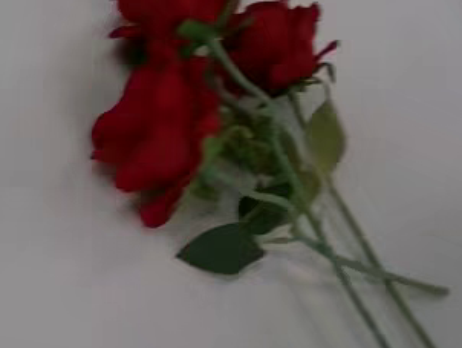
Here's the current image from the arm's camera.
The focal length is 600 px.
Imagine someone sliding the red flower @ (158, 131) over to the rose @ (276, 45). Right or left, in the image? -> right
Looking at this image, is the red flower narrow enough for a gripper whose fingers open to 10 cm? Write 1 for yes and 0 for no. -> 1
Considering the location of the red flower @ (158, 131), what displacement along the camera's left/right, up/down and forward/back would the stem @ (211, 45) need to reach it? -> left by 3.3 cm, down by 5.9 cm, back by 6.2 cm
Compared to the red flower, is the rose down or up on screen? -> up
